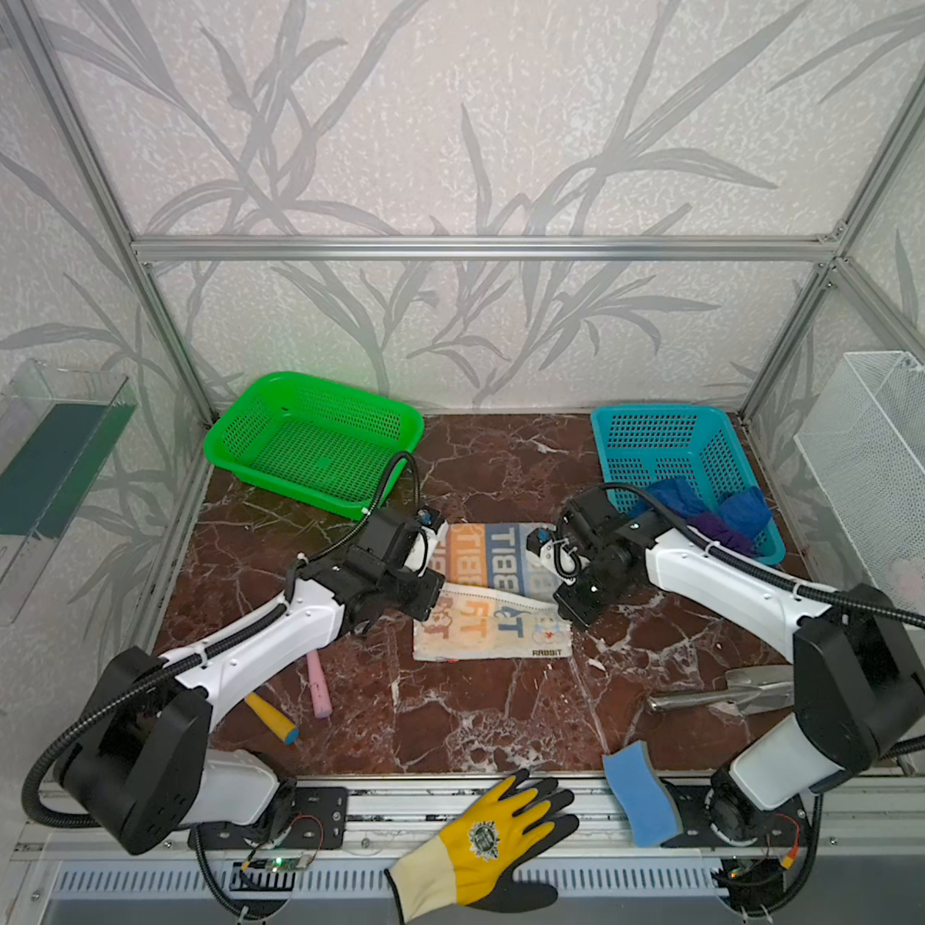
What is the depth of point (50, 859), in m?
0.729
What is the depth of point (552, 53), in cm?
77.5
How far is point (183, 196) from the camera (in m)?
0.920
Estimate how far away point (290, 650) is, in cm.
54.7
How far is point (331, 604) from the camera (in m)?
0.584
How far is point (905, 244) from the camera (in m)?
0.861
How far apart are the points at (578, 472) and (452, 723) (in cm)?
53.9
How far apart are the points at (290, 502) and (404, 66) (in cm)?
73.3
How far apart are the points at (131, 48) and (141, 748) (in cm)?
86.1
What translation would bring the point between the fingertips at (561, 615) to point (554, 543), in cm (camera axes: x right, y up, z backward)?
-2.3, 12.0, 6.8
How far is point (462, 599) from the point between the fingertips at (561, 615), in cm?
15.4
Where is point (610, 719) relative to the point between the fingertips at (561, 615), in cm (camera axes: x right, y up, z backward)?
6.5, -14.4, 3.6
